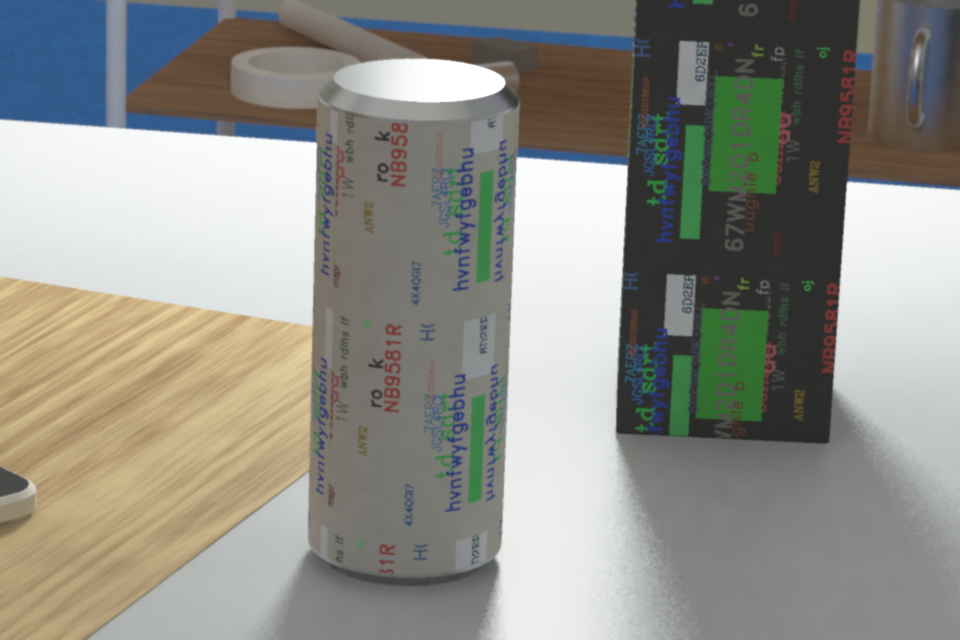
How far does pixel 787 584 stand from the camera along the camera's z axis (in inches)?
38.22

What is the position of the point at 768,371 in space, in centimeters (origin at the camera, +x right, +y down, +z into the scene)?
(8.6, 1.5, 107.2)

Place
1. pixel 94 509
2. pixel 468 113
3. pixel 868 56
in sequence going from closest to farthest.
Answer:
pixel 468 113 → pixel 94 509 → pixel 868 56

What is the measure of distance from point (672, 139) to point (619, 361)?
0.071m

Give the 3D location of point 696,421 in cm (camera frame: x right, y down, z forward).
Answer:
(6.5, 3.1, 107.8)

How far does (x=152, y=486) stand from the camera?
1.023 metres

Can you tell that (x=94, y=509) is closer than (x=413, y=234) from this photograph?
No

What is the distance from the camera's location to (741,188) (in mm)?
1055

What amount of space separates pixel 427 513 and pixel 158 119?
402.7 cm

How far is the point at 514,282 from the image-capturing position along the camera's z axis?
1224mm

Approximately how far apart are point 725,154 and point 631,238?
38 millimetres

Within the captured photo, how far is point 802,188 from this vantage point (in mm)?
1054

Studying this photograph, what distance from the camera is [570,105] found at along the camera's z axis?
279.7 cm

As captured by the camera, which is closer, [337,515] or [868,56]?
[337,515]

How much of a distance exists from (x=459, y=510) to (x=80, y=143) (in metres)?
0.461

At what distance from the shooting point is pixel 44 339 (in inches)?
45.10

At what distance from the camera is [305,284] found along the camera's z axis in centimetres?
121.3

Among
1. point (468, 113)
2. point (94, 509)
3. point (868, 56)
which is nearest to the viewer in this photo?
point (468, 113)

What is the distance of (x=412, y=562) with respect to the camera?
0.954 m

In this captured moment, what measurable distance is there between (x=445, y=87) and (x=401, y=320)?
0.062m

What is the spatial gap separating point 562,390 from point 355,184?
0.208 meters

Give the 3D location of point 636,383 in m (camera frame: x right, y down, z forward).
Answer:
(0.047, 0.019, 1.075)
